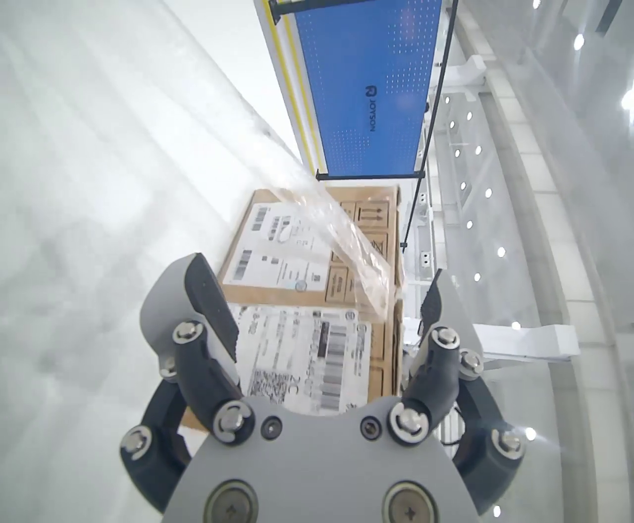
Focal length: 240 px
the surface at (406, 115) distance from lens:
1.97 meters.
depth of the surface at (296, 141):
2.03 meters.
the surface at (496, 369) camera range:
7.41 meters.
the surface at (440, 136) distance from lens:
10.80 meters.
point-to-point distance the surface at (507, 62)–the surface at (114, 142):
13.80 meters.
